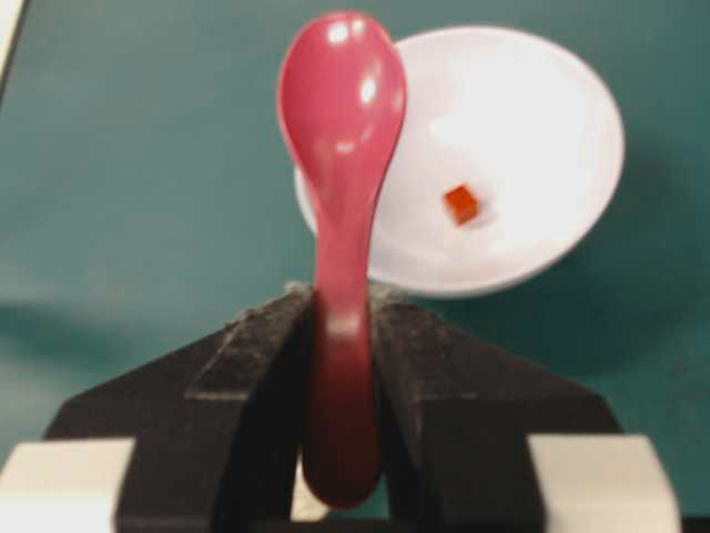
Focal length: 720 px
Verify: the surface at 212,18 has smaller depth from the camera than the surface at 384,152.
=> No.
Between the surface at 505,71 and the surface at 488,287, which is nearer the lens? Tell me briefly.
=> The surface at 488,287 is closer.
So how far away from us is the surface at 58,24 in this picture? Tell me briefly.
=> The surface at 58,24 sits about 22.1 in away.
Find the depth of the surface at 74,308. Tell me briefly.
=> 16.6 in, roughly.
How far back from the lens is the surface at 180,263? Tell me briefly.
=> 16.6 in, roughly.
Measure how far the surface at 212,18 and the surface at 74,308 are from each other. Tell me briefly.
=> Roughly 9.5 in in a straight line.
